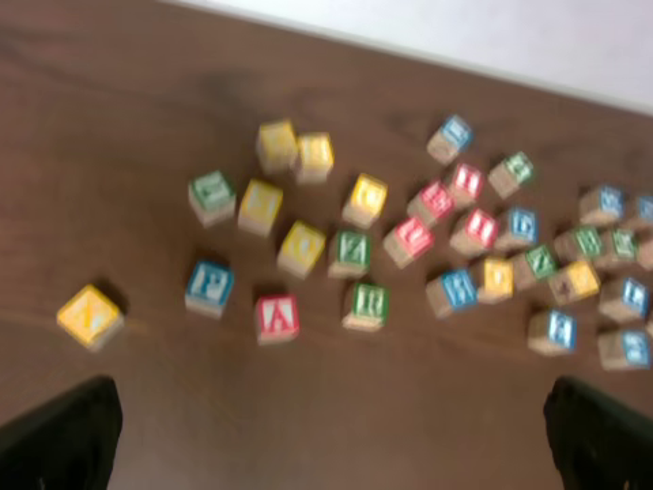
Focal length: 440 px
Q1. Would the gripper still be short of the blue-lettered cube seen at (452, 293) after advancing 0.6 metres in the direction it points?
[A] No
[B] Yes
A1. [A] No

Q2. Would the gripper still be short of the yellow cube seen at (261, 202) after advancing 0.2 metres in the direction it points?
[A] No
[B] Yes
A2. [B] Yes

Q3. How far should you strafe to line up with the yellow cube seen at (261, 202)?
[A] left 0.058 metres
[B] right 0.058 metres
A3. [A] left 0.058 metres

Q4. can u tell if the blue-lettered cube seen at (452, 293) is left or right of gripper
[A] left
[B] right
A4. [B] right

